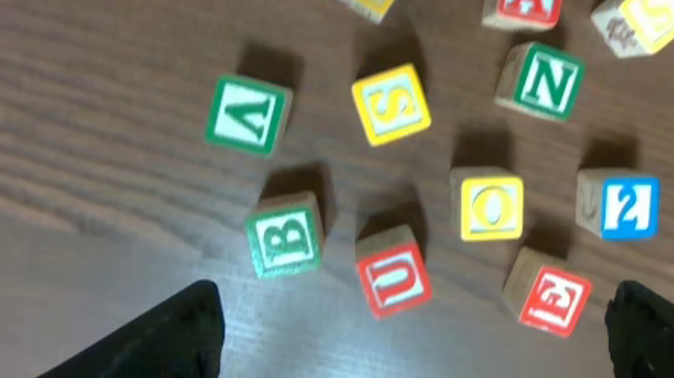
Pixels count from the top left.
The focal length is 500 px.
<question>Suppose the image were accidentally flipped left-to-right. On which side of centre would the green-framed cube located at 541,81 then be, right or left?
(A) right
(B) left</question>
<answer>(B)</answer>
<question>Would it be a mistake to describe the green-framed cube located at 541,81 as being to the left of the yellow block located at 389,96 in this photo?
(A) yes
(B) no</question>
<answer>(A)</answer>
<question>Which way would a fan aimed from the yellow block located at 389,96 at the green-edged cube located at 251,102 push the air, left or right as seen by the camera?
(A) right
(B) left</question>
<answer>(B)</answer>
